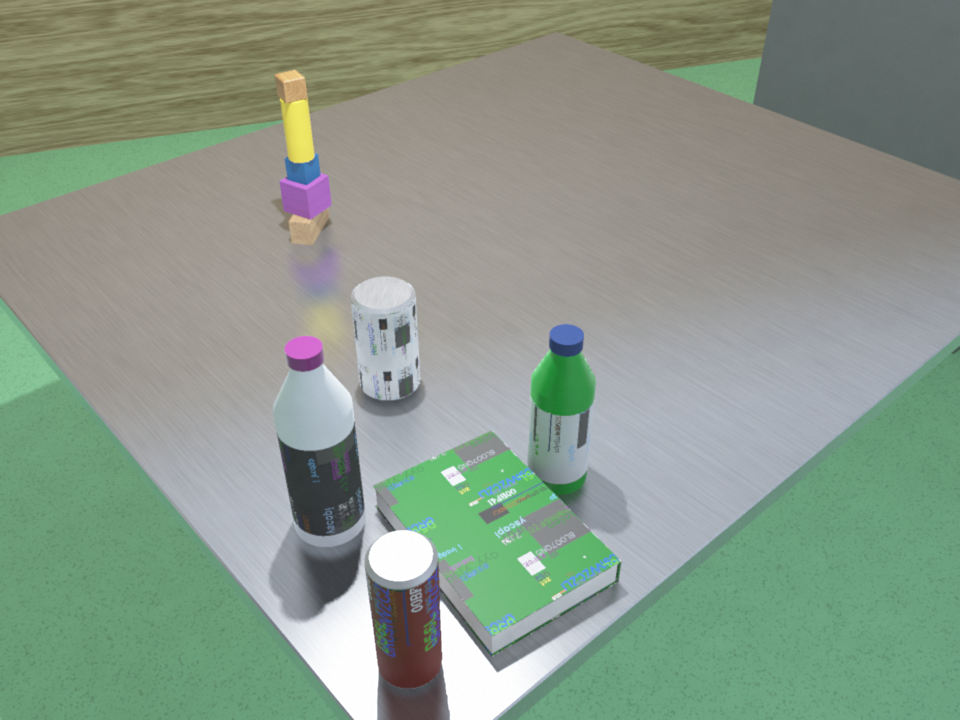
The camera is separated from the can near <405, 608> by 0.66 m.
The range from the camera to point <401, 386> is 0.98 m.
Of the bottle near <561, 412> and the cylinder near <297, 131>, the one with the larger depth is the cylinder.
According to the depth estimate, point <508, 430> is 0.96 m from the camera.
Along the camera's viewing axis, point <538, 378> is 0.82 m out.
